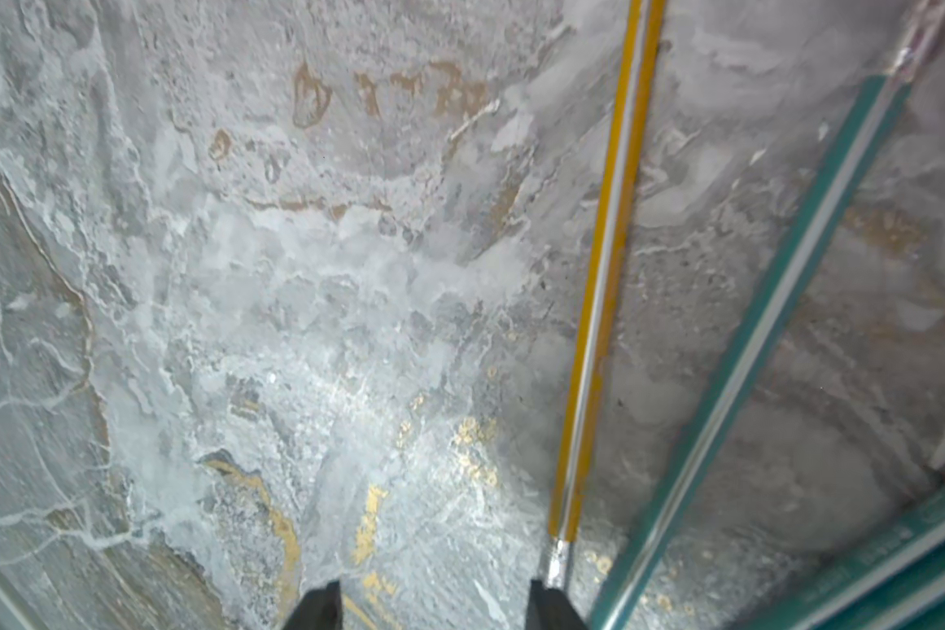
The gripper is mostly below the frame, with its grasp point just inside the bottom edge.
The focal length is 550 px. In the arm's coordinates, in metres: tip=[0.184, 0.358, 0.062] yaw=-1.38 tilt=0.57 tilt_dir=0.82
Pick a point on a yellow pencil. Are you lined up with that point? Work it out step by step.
Yellow pencil: pixel (629, 114)
Spot straight below the gripper: (511, 509)
Error right in the picture ~ 0.029 m
Error up in the picture ~ 0.092 m
Picture right, in the arm's axes = (cos(yaw), sin(yaw)) = (cos(-1.38), sin(-1.38)) = (0.190, -0.982)
Picture up, in the arm's axes = (-sin(yaw), cos(yaw)) = (0.982, 0.190)
Move = error right * picture right + error up * picture up = 0.029 * (0.190, -0.982) + 0.092 * (0.982, 0.190) = (0.096, -0.011) m
Goal = tip + move = (0.184, 0.358) + (0.096, -0.011) = (0.280, 0.347) m
Distance to move = sqrt(0.096**2 + (-0.011)**2) = 0.097 m
Lined up (within 0.02 m)? 0.097 >= 0.02, so no
